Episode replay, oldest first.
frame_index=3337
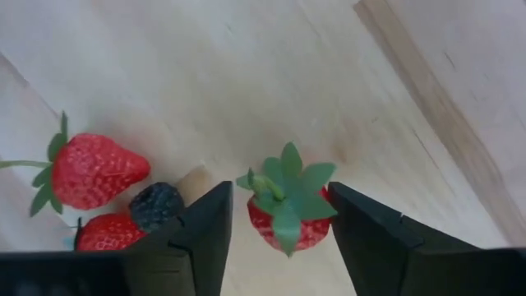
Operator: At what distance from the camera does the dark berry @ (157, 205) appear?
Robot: Looks like 11.5cm.
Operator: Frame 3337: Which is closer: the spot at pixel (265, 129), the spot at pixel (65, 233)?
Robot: It's the spot at pixel (265, 129).
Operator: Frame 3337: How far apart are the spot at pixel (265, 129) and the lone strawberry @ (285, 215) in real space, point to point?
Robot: Approximately 3.9cm.
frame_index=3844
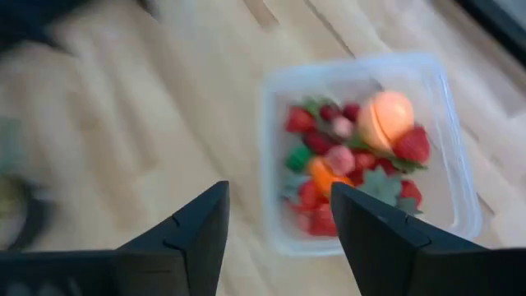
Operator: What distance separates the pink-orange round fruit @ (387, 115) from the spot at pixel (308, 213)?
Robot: ~12.3cm
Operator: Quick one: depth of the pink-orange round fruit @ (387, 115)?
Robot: Its depth is about 26.1cm.
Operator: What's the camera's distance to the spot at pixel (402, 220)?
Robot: It's 7.2cm away.
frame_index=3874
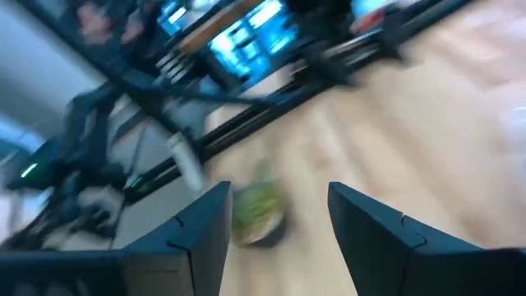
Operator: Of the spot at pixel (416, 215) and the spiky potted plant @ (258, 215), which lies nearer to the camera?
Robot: Going with the spot at pixel (416, 215).
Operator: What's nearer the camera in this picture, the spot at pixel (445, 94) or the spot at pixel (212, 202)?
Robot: Closer: the spot at pixel (212, 202)
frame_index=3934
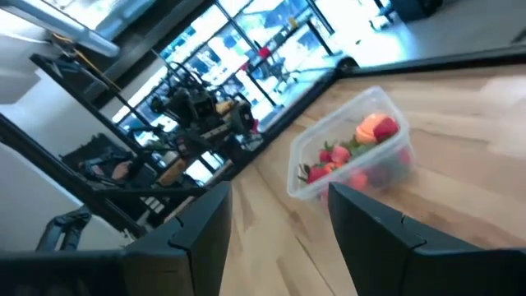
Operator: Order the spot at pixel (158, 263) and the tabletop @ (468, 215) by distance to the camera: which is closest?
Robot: The spot at pixel (158, 263) is in front.
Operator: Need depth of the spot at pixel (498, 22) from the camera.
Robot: Depth: 204.4cm.
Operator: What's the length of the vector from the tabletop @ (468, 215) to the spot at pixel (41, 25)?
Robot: It's about 320.9cm.
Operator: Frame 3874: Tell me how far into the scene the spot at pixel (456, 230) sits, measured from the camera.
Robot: Somewhere near 30.8cm.
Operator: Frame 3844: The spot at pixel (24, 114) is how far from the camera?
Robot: 34.8cm.
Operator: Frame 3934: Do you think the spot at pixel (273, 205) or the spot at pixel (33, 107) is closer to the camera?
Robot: The spot at pixel (273, 205) is in front.
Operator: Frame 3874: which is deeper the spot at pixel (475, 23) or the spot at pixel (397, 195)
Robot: Probably the spot at pixel (475, 23).
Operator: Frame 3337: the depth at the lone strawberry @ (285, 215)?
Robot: That's 9.5cm.
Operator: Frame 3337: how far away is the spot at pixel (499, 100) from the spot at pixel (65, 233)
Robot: approx 21.9cm
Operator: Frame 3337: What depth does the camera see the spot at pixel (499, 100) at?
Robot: Maybe 9.9cm.
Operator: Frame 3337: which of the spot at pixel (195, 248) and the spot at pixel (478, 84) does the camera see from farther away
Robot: I'd go with the spot at pixel (478, 84).
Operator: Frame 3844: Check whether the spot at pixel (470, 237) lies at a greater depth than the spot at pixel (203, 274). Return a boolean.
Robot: true
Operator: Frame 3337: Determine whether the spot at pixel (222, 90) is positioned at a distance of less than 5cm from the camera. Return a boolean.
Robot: false
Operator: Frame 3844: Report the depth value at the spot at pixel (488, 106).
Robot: It's 27.8cm away.
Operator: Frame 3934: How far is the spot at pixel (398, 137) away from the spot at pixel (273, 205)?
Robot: It comes to 27.5cm.
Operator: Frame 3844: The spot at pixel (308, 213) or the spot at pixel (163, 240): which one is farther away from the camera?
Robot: the spot at pixel (308, 213)
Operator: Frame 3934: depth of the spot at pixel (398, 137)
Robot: Somewhere near 28.7cm.
